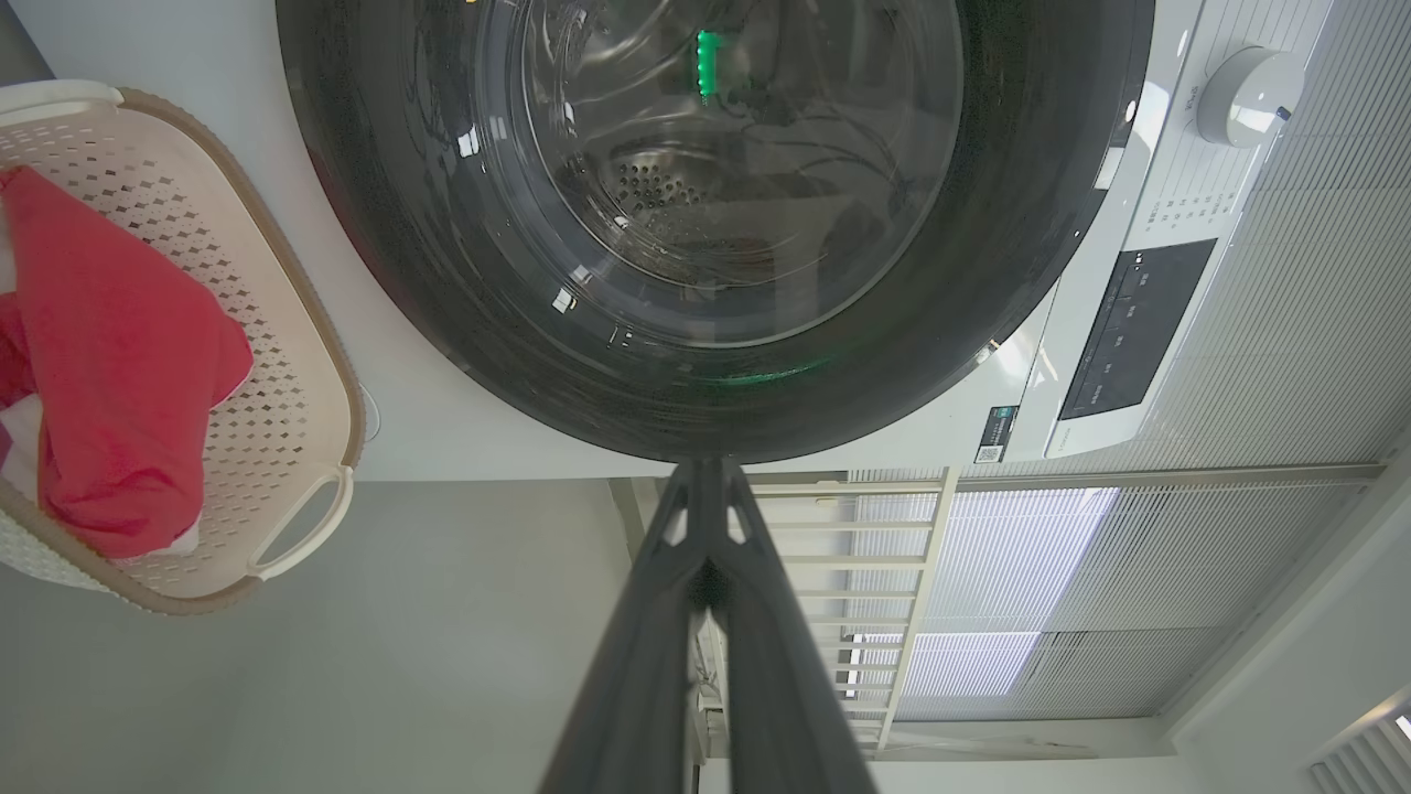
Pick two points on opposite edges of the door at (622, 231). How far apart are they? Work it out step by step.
True size: about 46.2 cm
Edges: (346, 231), (1085, 231)
Size in the image = 1085 - 346 = 739 px
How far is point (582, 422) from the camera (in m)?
0.42
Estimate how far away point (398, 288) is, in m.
0.36
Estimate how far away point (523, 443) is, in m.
0.50
